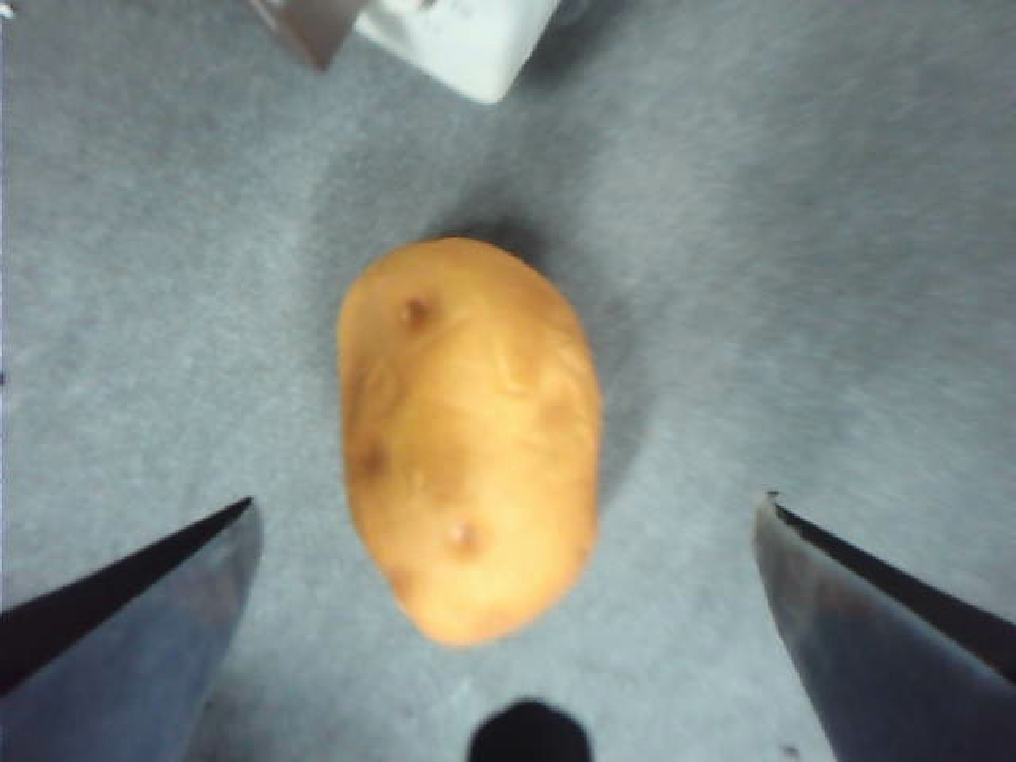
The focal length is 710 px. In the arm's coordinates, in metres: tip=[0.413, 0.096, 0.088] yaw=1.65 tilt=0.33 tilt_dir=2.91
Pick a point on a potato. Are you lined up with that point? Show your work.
Potato: at (470, 389)
Spot straight below the gripper: (514, 505)
Error right in the image ≈ -0.009 m
Error up in the image ≈ 0.023 m
Image right, in the arm's axes = (cos(yaw), sin(yaw)) = (cos(1.65), sin(1.65)) = (-0.079, 0.997)
Image up, in the arm's axes = (-sin(yaw), cos(yaw)) = (-0.997, -0.079)
Move = error right × image right + error up × image up = -0.009 × (-0.079, 0.997) + 0.023 × (-0.997, -0.079) = (-0.022, -0.011) m
Target = tip + move = (0.413, 0.096) + (-0.022, -0.011) = (0.391, 0.085) m
Distance to move = √((-0.022)² + (-0.011)²) = 0.025 m
Lined up (within 0.02 m)? 0.025 ≥ 0.02, so no
